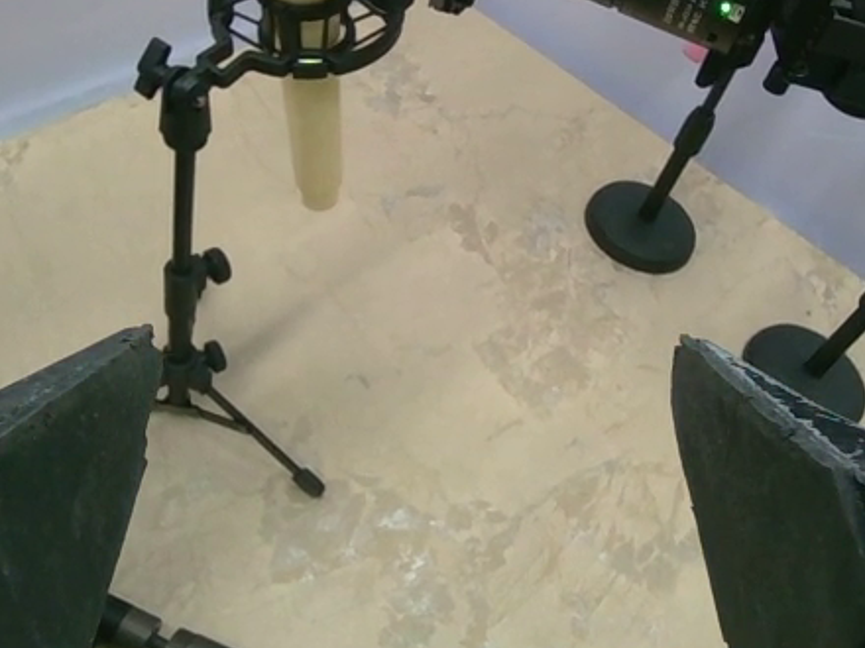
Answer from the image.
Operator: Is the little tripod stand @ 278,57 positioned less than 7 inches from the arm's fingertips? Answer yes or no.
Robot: no
